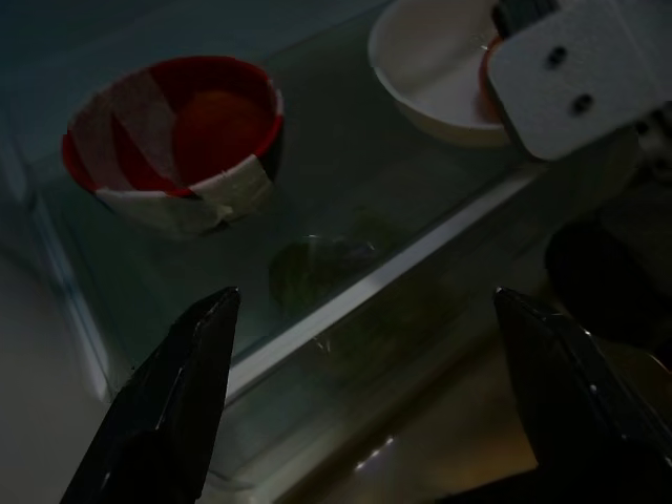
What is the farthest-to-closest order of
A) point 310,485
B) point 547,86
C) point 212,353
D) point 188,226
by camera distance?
point 310,485 → point 188,226 → point 547,86 → point 212,353

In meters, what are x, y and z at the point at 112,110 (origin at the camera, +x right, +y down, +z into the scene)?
(-0.148, -0.094, 0.271)

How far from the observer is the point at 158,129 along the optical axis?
11.38 inches

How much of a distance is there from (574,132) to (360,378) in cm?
30.5

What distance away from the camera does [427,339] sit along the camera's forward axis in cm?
41.8

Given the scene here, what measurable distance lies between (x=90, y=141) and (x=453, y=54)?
0.833ft

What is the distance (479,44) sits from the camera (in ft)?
0.984

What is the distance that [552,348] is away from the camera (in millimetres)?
78

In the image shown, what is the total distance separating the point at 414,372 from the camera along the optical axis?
1.427 feet

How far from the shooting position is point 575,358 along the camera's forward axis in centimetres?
7.2

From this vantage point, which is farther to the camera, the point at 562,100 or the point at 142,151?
the point at 142,151

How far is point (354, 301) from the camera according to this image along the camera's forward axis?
0.246m

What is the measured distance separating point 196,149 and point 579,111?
236 millimetres

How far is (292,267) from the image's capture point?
0.432 m

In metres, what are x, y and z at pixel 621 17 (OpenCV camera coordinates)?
(0.084, -0.070, 0.122)

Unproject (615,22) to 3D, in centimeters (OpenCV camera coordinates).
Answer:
(8.3, -6.9, 12.3)

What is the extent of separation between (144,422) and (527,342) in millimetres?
75

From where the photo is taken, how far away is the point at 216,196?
0.753 feet

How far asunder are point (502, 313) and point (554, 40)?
86 mm

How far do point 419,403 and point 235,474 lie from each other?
0.225m

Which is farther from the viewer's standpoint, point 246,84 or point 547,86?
point 246,84

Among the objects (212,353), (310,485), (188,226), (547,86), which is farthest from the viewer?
(310,485)
